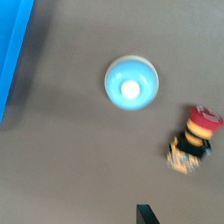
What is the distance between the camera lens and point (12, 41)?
282 mm

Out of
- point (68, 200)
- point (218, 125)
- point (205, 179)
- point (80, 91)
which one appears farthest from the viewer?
point (68, 200)

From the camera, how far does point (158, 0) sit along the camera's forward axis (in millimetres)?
288

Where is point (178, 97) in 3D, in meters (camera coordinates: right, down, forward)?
(0.080, -0.018, 0.322)

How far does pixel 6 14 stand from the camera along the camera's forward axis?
30.0cm

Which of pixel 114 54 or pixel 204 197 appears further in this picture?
pixel 204 197

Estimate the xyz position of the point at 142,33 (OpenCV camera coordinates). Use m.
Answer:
(0.034, -0.091, 0.301)

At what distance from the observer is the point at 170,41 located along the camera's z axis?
30.1 cm

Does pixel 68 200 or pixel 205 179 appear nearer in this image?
pixel 205 179

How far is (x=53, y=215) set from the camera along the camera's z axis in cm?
40.3

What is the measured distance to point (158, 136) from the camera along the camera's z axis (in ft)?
1.12

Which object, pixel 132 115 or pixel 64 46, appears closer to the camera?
pixel 64 46

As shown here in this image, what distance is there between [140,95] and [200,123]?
7.6 cm

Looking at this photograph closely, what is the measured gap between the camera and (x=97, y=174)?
14.53 inches

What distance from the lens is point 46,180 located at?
0.38m

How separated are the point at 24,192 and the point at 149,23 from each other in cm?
31.1

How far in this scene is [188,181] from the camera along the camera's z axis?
360mm

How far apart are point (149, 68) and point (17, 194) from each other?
29.1 cm

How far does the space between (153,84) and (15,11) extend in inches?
7.38

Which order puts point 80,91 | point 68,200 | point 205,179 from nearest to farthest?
point 80,91 < point 205,179 < point 68,200

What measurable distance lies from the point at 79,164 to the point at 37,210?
121 millimetres

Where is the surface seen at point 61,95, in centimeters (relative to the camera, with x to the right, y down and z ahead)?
(-6.8, -2.2, 33.3)

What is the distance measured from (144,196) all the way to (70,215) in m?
0.13
